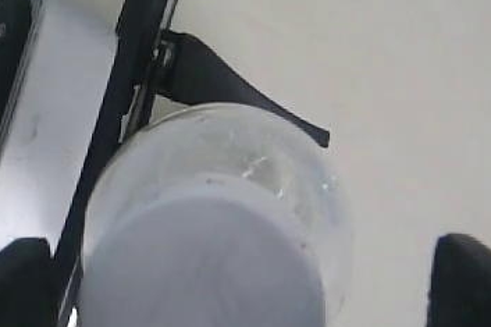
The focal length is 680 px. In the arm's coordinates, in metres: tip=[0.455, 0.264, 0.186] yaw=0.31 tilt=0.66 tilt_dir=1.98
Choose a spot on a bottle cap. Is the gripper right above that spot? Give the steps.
Bottle cap: at (207, 326)
Spot straight below the gripper: (246, 286)
Error right in the picture ≈ -0.005 m
Error up in the picture ≈ -0.006 m
Picture right, in the arm's axes = (cos(yaw), sin(yaw)) = (cos(0.31), sin(0.31)) = (0.952, 0.305)
Picture up, in the arm's axes = (-sin(yaw), cos(yaw)) = (-0.305, 0.952)
Move = error right × picture right + error up × picture up = -0.005 × (0.952, 0.305) + (-0.006) × (-0.305, 0.952) = (-0.003, -0.007) m
Target = tip + move = (0.455, 0.264) + (-0.003, -0.007) = (0.452, 0.257) m
Distance to move = √((-0.003)² + (-0.007)²) = 0.008 m
Lined up (within 0.02 m)? 0.008 < 0.02, so yes
